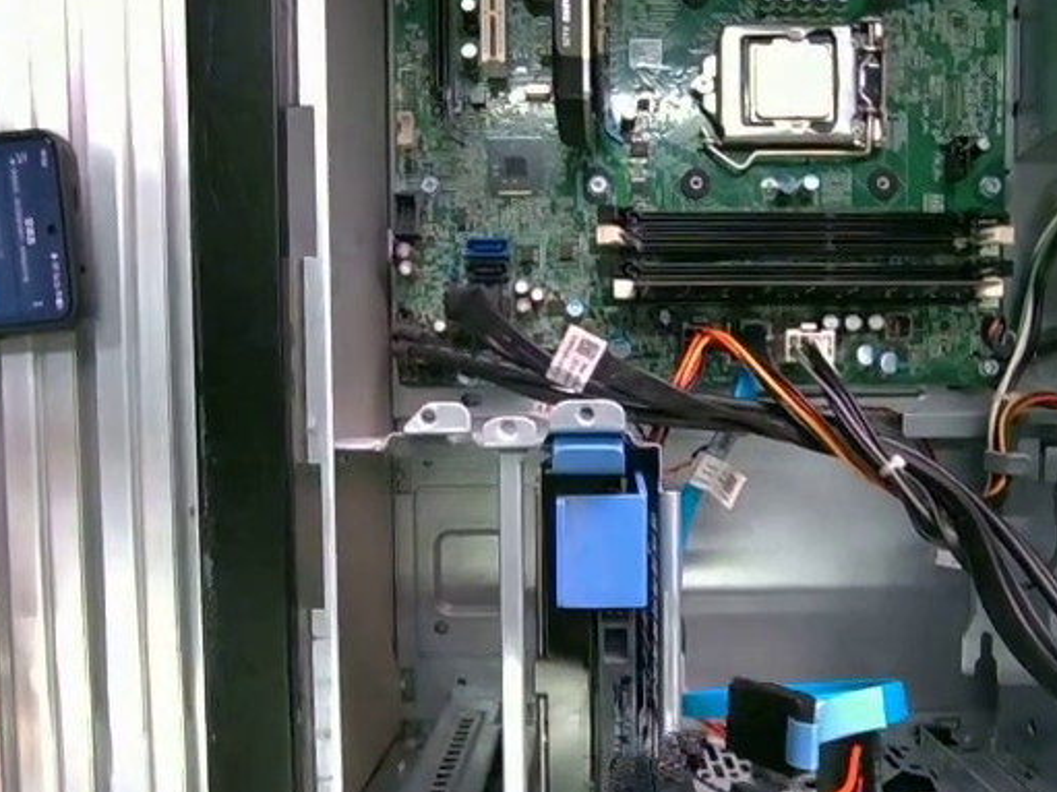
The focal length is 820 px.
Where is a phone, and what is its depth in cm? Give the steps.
Pixel: (3, 230)
Endpoints: (11, 131), (11, 333)
Apparent size = 333 - 131 = 202 px
Physical size ~ 8.0 cm
Distance = focal length * physical size / apparent size = 820 * 8.0 / 202 = 32.5 cm
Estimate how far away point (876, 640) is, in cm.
35.2
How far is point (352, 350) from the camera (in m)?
0.269
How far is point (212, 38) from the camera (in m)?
0.166
